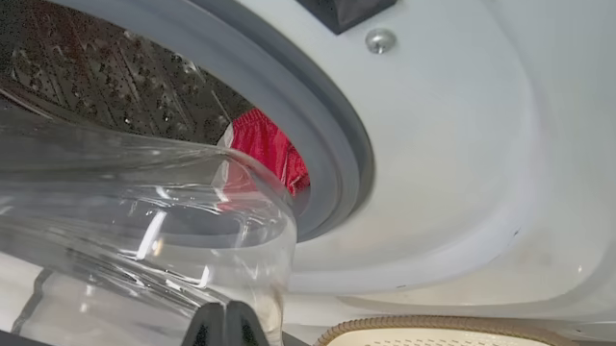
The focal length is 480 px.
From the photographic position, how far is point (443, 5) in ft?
0.534

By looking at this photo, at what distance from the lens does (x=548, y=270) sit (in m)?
0.299

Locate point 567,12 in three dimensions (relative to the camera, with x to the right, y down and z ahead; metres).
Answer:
(0.068, -0.042, 0.154)

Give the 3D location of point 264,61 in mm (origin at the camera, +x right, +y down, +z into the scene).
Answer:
(-18, -41, 192)

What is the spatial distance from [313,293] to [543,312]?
0.618ft

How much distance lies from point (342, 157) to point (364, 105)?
4.3 centimetres

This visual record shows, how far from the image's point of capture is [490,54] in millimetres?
178

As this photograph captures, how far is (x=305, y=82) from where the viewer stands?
0.201 metres

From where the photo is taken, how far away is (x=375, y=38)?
0.179 m

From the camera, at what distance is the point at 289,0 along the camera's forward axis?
168mm

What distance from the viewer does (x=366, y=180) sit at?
0.894 ft

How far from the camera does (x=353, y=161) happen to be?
9.98 inches

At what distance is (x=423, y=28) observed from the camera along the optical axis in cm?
17.2

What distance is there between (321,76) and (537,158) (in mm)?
96

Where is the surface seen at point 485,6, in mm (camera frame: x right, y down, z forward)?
(49, -46, 161)
